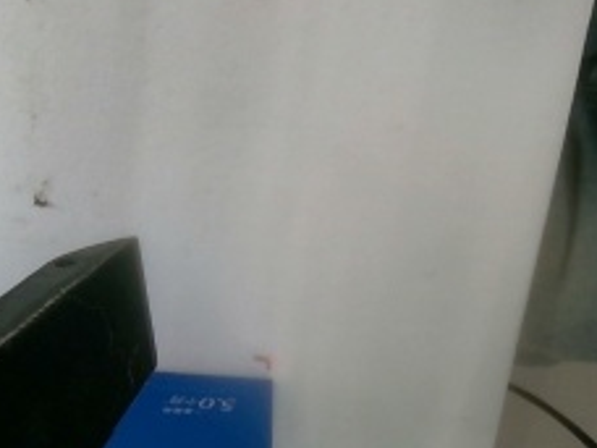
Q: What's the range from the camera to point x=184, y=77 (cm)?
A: ~27.5 cm
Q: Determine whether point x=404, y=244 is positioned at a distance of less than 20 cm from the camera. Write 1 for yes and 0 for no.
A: 0
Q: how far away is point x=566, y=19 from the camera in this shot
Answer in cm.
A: ~27.2 cm
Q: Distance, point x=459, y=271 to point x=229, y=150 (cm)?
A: ~13.8 cm
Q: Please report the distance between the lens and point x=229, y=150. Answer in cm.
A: ~28.4 cm
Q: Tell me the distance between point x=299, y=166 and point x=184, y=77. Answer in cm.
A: ~6.7 cm
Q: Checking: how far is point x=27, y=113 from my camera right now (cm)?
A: ~27.8 cm
